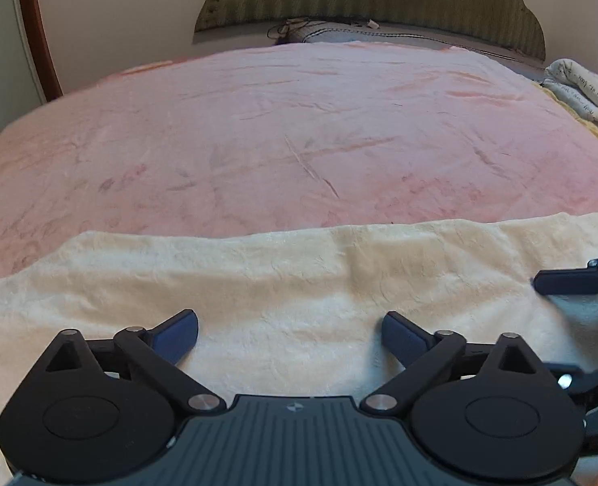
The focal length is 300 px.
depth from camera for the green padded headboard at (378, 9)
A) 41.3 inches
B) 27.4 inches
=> A
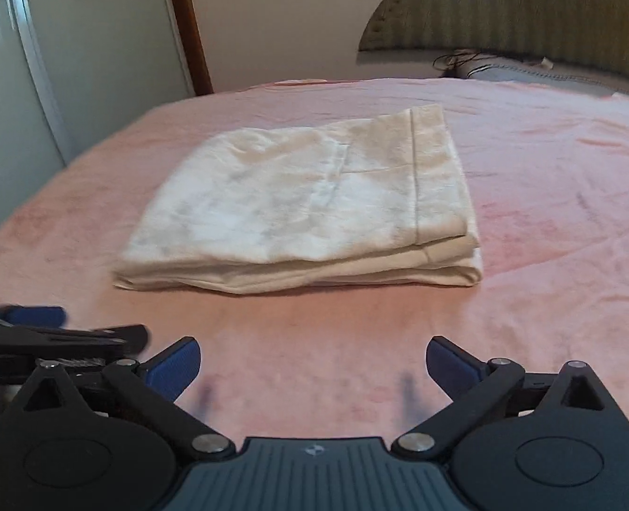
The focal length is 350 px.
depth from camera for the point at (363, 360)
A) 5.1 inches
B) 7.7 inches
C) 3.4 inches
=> B
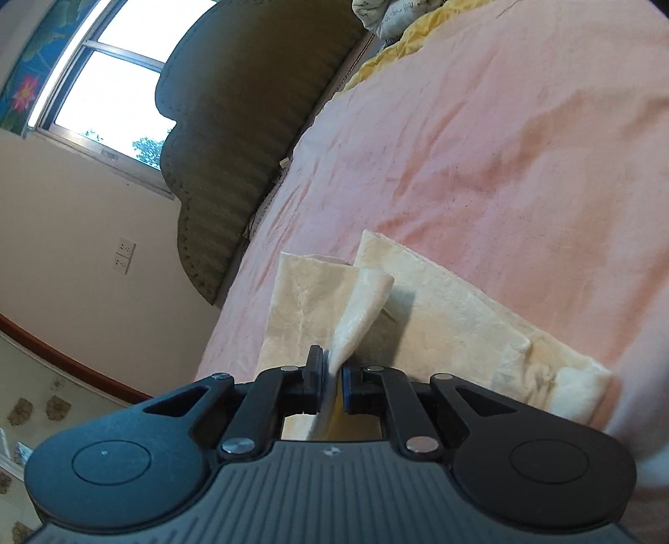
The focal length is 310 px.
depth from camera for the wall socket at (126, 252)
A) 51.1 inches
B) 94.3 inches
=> A
